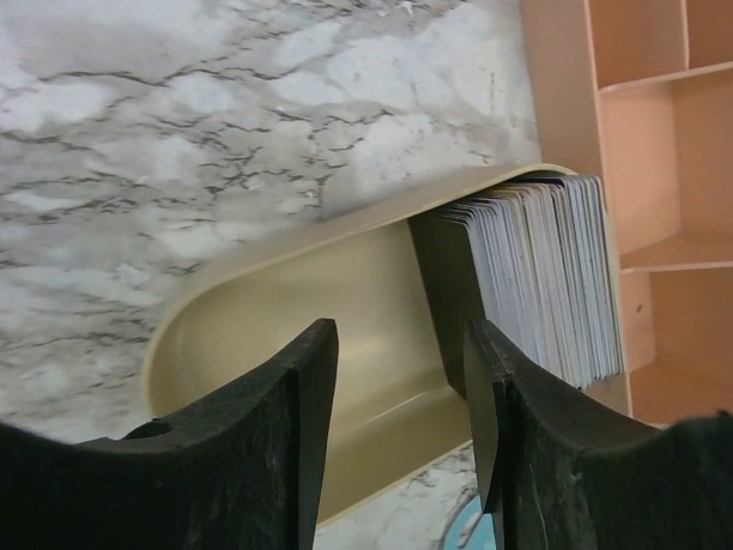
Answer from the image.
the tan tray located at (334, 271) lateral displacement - Left: 0.031 metres.
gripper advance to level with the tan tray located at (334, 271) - 0.057 metres.
